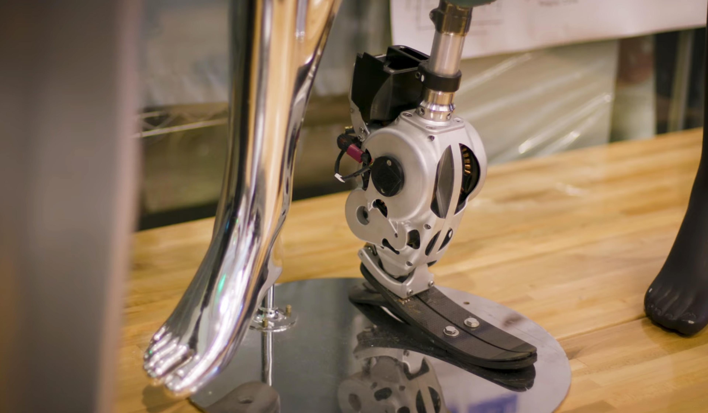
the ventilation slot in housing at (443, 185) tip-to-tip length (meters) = 0.07
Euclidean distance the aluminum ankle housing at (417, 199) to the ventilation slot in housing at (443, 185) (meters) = 0.03
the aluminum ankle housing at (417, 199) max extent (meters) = 0.18
